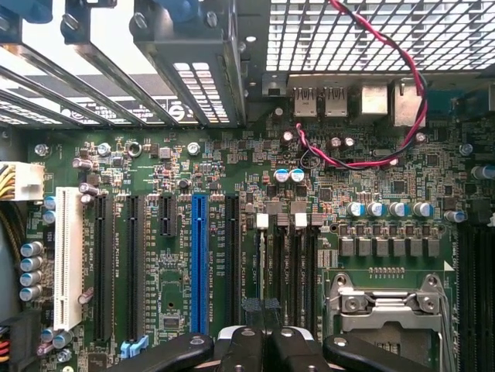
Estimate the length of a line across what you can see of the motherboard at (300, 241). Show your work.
Real size ~ 26.3 cm
Edges: (42, 244), (458, 240)
Apparent size = sqrt((458 - 42)**2 + (244 - 240)**2) = 416 px
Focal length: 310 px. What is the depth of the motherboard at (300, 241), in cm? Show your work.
Depth = focal length * real size / apparent size = 310 * 26.3 / 416 = 19.6 cm
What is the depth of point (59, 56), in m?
0.099
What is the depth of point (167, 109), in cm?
17.9
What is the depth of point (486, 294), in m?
0.185
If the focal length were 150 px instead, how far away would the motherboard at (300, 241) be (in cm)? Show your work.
Depth = focal length * real size / apparent size = 150 * 26.3 / 416 = 9.5 cm
